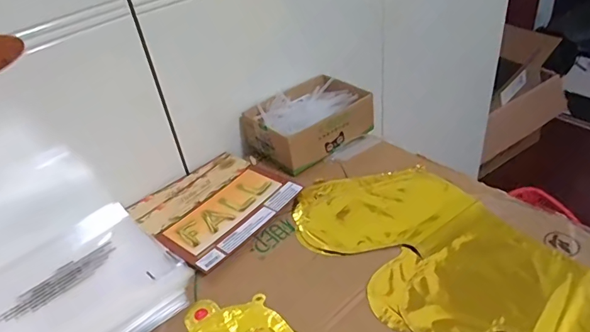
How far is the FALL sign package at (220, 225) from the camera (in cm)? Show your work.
Endpoints: (178, 256), (283, 173)
True span ~ 18.8 cm
Apparent span = sqrt((283 - 178)**2 + (256 - 173)**2) = 134 px
Focal length ~ 440 px
Depth = focal length * true span / apparent span = 440 * 18.8 / 134 = 61.7 cm
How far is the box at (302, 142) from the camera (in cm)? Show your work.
Endpoints: (252, 151), (366, 90)
True span ~ 21.3 cm
Apparent span = sqrt((366 - 252)**2 + (151 - 90)**2) = 129 px
Depth = focal length * true span / apparent span = 440 * 21.3 / 129 = 72.7 cm
